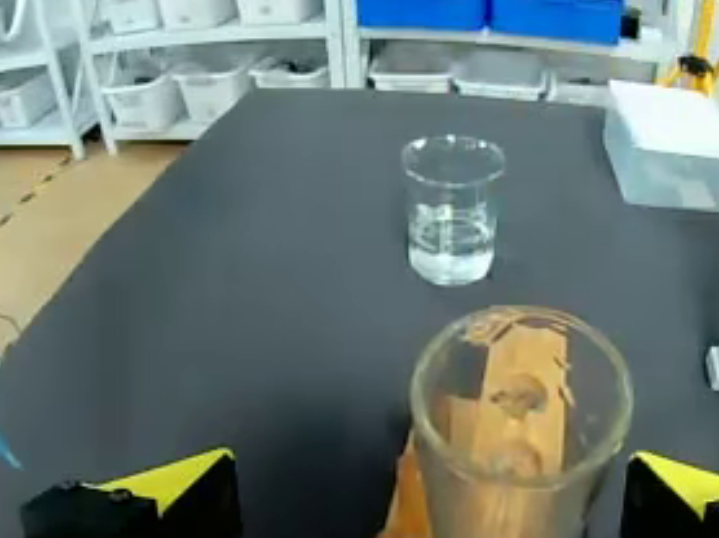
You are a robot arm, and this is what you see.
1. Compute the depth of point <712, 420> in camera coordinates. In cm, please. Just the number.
25.3
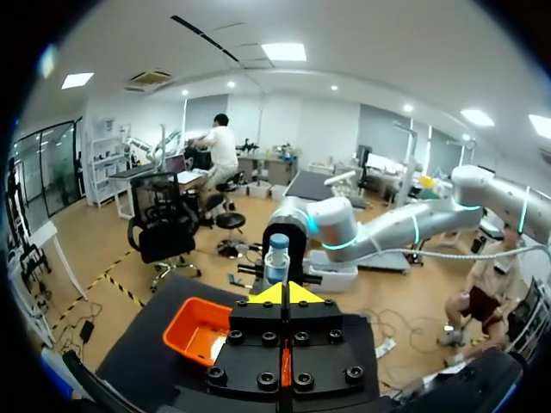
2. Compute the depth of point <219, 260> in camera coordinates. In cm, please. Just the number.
182.6
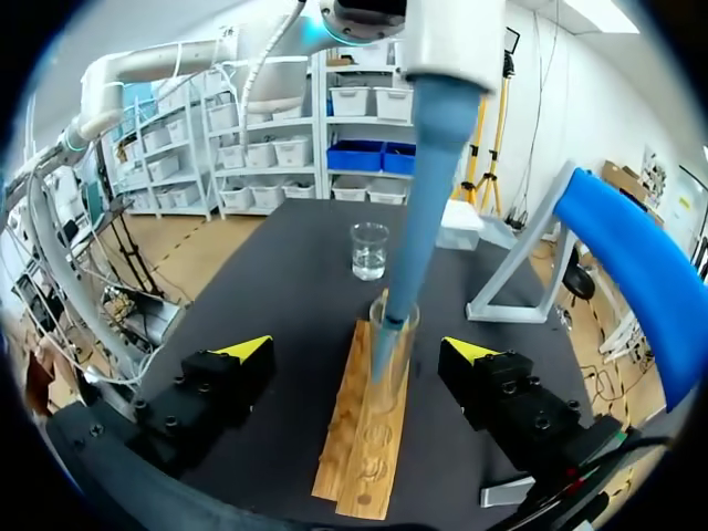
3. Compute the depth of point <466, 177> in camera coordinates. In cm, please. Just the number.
158.1
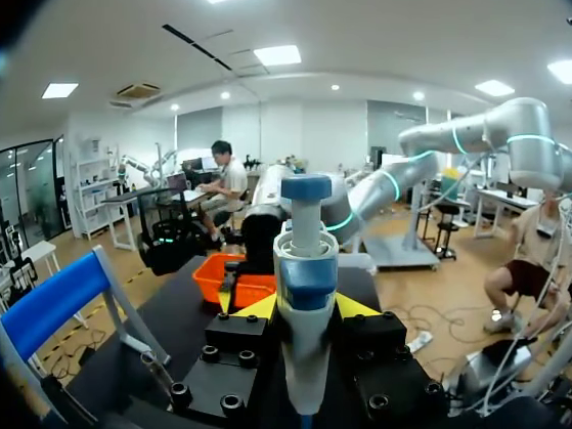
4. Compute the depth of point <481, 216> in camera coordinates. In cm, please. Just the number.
293.7
